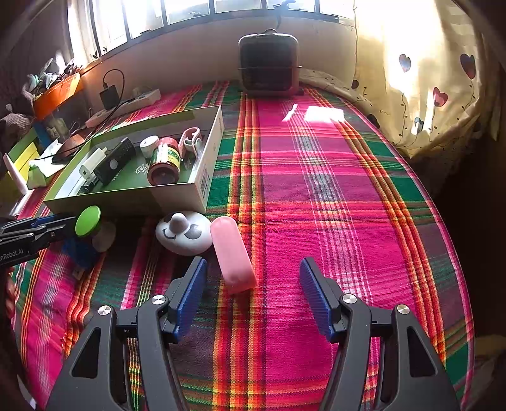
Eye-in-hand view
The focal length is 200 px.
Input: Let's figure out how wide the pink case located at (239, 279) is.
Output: Somewhere near 0.017 metres.
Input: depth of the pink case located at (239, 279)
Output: It's about 0.105 metres away.
